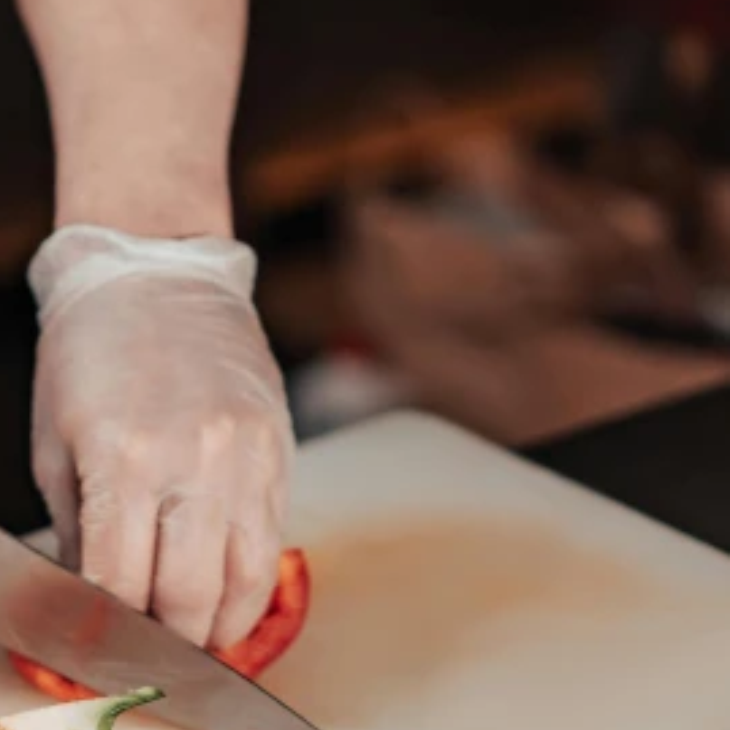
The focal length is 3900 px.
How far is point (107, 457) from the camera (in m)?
1.322
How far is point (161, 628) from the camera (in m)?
1.285
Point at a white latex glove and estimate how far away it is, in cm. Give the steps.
Position in the image: (161, 424)
Endpoints: (118, 234), (210, 641)
Apparent size = sqrt((210 - 118)^2 + (641 - 234)^2) = 417 px
Physical size: about 14.3 cm
Distance = focal length * physical size / apparent size = 3900 * 14.3 / 417 = 133.7 cm
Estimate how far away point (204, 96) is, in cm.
143.9
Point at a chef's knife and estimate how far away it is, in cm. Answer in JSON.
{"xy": [85, 633], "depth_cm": 129.8}
